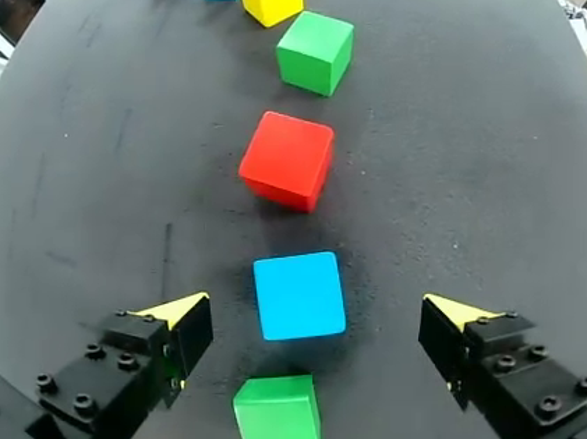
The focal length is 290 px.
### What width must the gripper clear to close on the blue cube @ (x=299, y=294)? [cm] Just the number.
3.1

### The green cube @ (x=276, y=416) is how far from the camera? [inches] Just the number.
3.5

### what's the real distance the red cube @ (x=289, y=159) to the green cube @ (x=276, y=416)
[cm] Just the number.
10.3

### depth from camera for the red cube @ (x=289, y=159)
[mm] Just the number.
114

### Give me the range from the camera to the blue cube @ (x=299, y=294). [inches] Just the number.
4.0

